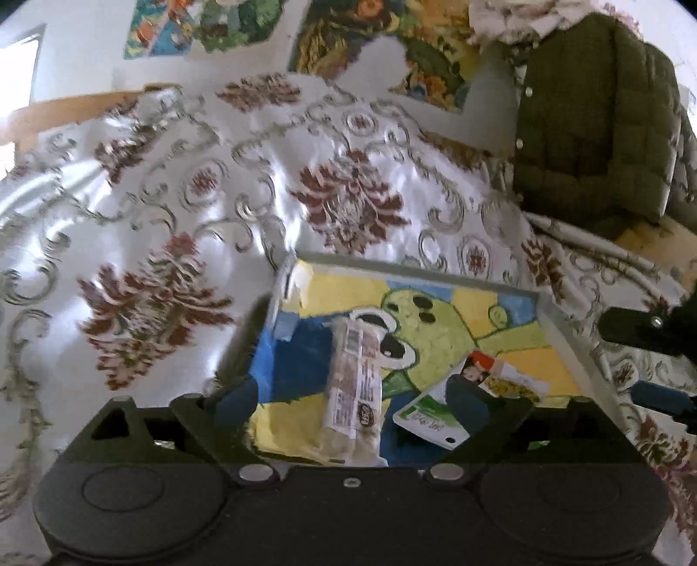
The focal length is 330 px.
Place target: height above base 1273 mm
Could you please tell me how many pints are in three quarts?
Six pints
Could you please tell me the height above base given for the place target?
1273 mm
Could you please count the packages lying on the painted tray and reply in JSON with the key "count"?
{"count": 2}
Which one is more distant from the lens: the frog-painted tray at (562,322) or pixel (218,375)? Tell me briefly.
It would be the frog-painted tray at (562,322).
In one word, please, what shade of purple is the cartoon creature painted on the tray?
Green
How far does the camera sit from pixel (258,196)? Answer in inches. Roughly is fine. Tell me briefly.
15 in, roughly.
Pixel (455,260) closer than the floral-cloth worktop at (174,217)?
Nope
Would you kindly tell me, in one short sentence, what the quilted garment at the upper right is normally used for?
It is normally worn to keep a person warm.
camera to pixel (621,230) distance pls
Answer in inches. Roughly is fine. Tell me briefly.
Pixel (621,230) sits about 19 in away.
